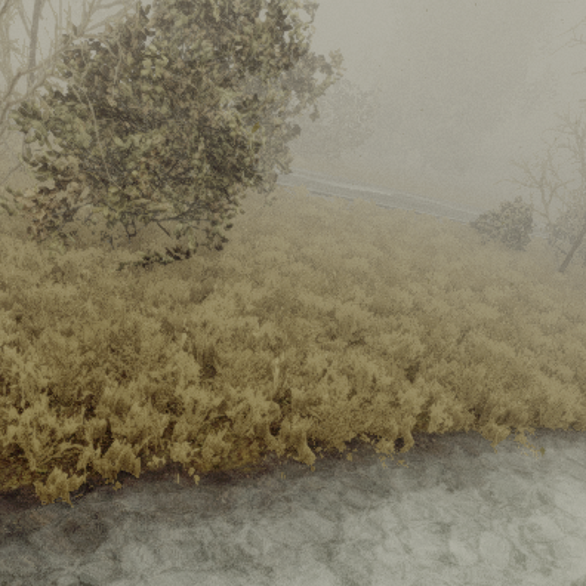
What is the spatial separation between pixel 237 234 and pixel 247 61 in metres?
4.43

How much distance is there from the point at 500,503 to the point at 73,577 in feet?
14.7

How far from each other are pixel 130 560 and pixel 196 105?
6.66 metres

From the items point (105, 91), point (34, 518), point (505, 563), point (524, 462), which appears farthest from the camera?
point (105, 91)

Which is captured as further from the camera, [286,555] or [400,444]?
[400,444]

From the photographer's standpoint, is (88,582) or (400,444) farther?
(400,444)

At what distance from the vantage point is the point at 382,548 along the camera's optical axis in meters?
4.32

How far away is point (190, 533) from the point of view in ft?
12.8

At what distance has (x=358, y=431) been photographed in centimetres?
517

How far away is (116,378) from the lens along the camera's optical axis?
543 centimetres

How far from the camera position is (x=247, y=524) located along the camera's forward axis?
4.13m

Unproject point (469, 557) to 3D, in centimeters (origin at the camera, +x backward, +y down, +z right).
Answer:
(-452, 261, 174)

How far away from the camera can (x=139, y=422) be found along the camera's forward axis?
4.38 meters

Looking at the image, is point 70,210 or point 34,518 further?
point 70,210

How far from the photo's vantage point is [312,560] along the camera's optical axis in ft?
13.1

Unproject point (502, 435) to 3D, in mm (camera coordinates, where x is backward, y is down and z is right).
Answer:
(-6290, 1933, 2807)

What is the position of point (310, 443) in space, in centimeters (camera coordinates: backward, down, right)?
(-530, 172, 19)

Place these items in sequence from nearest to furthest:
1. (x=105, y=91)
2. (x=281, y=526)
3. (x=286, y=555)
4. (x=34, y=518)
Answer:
(x=34, y=518)
(x=286, y=555)
(x=281, y=526)
(x=105, y=91)

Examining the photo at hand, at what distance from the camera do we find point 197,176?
761 centimetres

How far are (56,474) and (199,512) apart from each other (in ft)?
4.05

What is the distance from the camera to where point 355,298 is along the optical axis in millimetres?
8934
